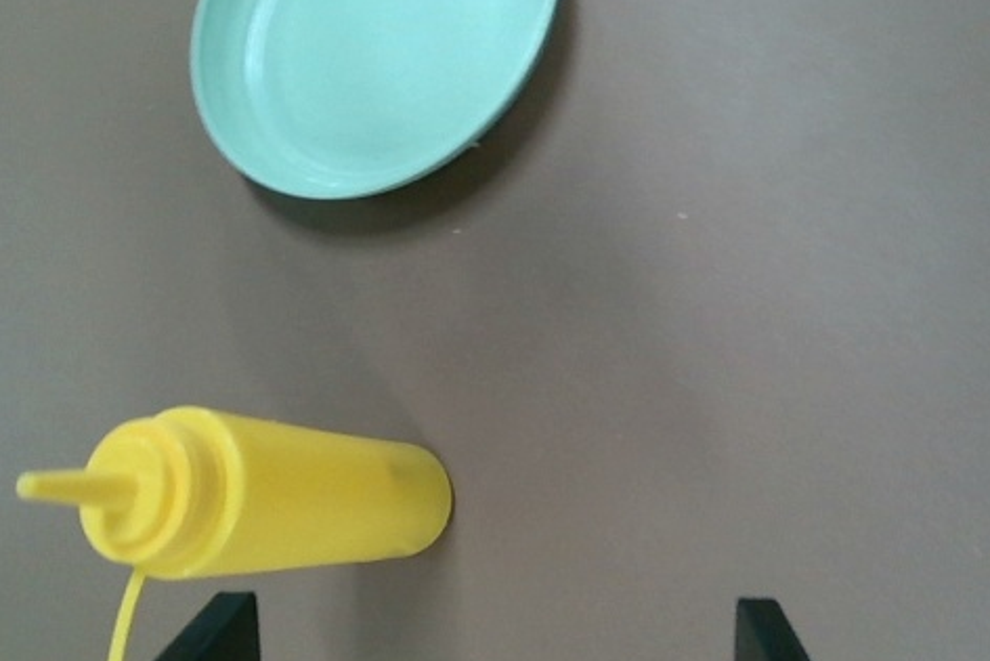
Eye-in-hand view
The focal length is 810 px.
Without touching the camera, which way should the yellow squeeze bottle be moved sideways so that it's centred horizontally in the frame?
right
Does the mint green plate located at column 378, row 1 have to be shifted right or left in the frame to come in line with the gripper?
right
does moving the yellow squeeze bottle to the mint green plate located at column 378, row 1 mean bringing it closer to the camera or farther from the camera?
farther
